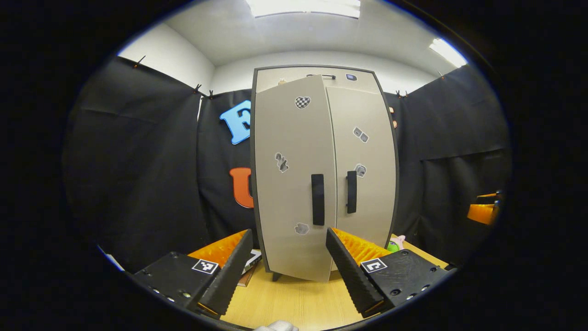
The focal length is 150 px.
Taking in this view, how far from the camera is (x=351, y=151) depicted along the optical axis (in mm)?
374

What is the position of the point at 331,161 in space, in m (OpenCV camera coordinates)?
(0.097, -0.016, 0.355)

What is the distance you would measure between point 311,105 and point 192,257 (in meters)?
0.422

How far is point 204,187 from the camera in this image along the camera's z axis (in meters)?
0.881

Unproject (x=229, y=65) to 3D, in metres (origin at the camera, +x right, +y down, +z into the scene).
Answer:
(-0.800, -1.470, 1.302)

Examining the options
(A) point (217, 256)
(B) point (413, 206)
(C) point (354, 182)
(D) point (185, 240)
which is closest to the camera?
(A) point (217, 256)

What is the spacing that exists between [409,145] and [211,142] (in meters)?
1.497

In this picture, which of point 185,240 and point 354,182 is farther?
point 185,240

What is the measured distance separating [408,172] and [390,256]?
116.0cm

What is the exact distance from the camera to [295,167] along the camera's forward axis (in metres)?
0.394

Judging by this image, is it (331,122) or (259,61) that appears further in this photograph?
(259,61)

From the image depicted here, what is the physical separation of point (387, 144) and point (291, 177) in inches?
13.05

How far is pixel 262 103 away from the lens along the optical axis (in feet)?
1.457

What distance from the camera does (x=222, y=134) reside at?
3.145 ft

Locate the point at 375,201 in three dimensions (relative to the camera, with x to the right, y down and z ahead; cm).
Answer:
(25.4, 11.9, 39.1)

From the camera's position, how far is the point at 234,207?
0.917 metres

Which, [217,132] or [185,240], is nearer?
[185,240]

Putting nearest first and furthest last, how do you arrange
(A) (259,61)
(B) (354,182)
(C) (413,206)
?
(B) (354,182) → (C) (413,206) → (A) (259,61)

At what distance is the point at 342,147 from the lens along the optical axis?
366 mm

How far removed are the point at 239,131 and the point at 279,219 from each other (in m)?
0.808

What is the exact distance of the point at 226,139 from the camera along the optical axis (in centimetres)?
96.3

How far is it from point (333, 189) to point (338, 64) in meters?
1.794

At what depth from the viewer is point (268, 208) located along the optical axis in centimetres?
43.4
